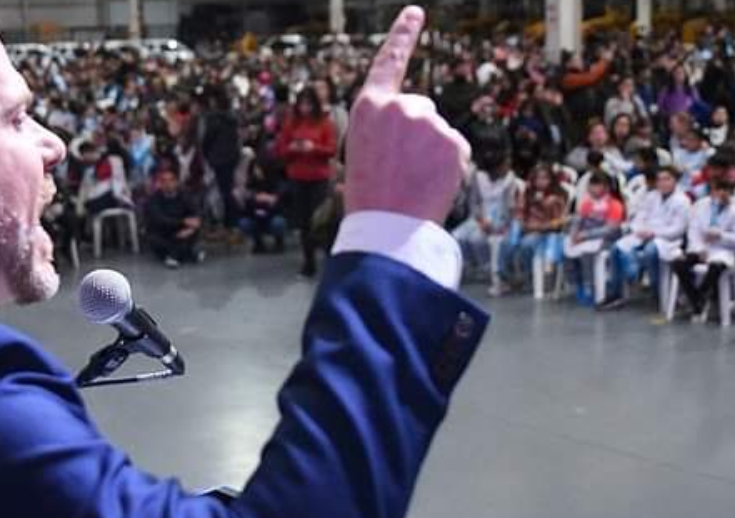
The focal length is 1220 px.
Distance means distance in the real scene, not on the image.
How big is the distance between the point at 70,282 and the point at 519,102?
398 centimetres

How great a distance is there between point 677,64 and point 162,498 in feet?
36.5

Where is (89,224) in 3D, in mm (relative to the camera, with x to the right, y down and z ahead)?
(-2270, -283, 10126)

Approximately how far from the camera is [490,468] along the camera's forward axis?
182 inches

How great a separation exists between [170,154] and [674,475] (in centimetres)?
628

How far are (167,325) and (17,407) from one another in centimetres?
664

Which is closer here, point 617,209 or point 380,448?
point 380,448

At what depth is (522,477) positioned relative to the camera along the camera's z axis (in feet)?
14.9

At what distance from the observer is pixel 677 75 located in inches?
430

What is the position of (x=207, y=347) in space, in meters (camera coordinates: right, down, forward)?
(-0.87, 0.48, 6.71)

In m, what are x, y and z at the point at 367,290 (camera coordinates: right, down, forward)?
(0.00, 0.02, 0.75)

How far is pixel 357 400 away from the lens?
714 mm

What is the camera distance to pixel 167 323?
7346mm

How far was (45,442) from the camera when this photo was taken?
2.27 feet

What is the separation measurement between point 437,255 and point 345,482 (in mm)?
162

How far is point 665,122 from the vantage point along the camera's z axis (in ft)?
34.6

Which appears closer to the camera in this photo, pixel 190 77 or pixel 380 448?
pixel 380 448

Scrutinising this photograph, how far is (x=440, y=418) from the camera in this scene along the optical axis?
77cm

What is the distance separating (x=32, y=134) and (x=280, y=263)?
27.6ft

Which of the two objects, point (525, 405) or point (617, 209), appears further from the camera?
point (617, 209)

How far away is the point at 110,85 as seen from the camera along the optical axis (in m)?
16.3

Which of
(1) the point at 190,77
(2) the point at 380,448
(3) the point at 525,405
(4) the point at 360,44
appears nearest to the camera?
(2) the point at 380,448

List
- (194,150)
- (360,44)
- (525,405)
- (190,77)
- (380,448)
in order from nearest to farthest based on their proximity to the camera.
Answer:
(380,448)
(525,405)
(194,150)
(190,77)
(360,44)
